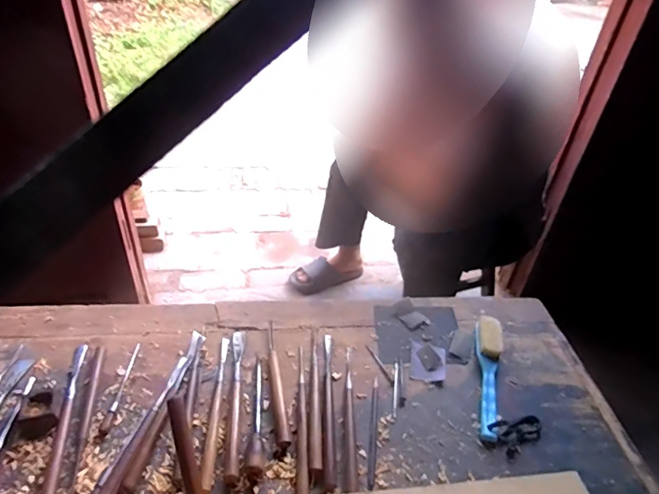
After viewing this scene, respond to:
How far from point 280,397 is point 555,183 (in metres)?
1.082

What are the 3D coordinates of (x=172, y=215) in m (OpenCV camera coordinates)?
(-0.666, -0.130, 1.966)

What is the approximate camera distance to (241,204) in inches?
81.05

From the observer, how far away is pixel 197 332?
2.524 feet

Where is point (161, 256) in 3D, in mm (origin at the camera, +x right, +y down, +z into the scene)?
(-627, 40, 1724)

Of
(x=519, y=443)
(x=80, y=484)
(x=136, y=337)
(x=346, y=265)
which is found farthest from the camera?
(x=346, y=265)

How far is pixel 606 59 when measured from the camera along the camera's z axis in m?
1.210

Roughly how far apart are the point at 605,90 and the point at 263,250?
1.183m

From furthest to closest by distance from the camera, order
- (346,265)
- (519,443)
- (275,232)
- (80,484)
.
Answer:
(275,232), (346,265), (519,443), (80,484)

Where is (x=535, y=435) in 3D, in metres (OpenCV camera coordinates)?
(0.286, 0.265, 0.654)

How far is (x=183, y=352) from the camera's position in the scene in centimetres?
73.7

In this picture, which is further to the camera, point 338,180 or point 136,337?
point 338,180

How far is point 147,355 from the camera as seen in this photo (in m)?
0.732

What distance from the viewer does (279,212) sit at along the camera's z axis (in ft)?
6.623

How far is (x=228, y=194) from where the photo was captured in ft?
6.954

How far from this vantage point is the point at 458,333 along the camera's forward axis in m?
0.803

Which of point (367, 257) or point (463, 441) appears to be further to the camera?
point (367, 257)

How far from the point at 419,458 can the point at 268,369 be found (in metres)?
0.254

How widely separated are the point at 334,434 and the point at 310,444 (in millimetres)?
40

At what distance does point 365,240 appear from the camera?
1.712m

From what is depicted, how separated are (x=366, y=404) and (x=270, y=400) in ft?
0.463

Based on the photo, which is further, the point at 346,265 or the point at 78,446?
the point at 346,265

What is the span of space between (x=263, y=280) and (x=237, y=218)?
1.503ft
